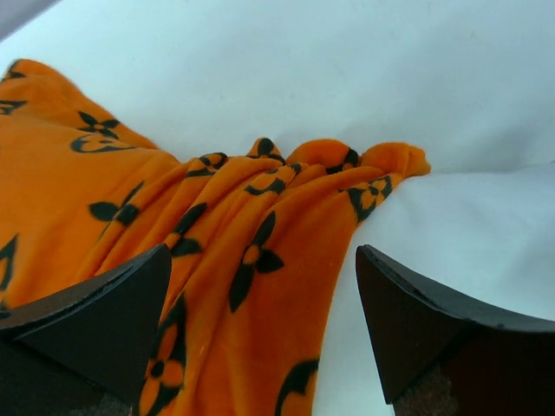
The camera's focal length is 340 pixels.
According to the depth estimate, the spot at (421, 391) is 84 mm from the camera.
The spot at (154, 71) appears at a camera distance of 406 mm.
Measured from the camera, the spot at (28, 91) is 339 mm away.
